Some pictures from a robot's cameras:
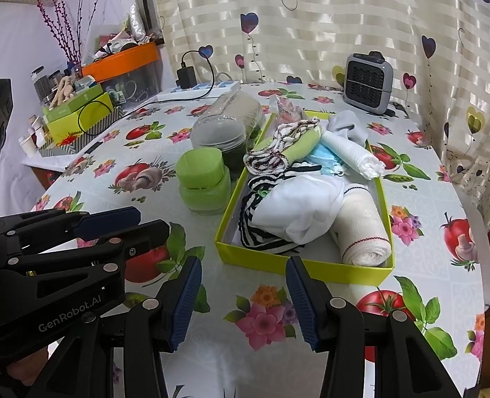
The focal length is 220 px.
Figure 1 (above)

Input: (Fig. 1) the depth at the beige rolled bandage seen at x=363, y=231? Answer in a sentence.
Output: I'd say 5.9 inches.
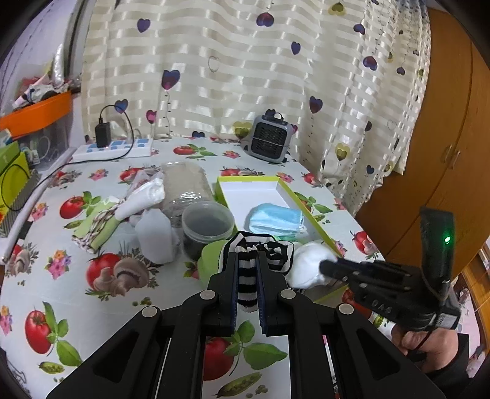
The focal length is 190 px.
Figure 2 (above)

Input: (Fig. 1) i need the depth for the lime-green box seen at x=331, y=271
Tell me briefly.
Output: 6.2 inches or so.
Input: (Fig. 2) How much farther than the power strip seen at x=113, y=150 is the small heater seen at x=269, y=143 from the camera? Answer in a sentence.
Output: It's 4.9 inches farther away.
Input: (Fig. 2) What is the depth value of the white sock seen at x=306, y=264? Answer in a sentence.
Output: The white sock seen at x=306, y=264 sits about 8.0 inches away.
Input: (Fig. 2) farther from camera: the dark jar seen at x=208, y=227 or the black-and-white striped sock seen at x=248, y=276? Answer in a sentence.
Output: The dark jar lies farther out.
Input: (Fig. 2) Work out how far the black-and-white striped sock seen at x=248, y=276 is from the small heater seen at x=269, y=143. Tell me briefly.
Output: roughly 19.2 inches
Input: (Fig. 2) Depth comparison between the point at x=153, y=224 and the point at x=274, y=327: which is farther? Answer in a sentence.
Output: That would be the point at x=153, y=224.
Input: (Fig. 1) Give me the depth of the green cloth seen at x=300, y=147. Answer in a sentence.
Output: The camera is 8.7 inches from the green cloth seen at x=300, y=147.
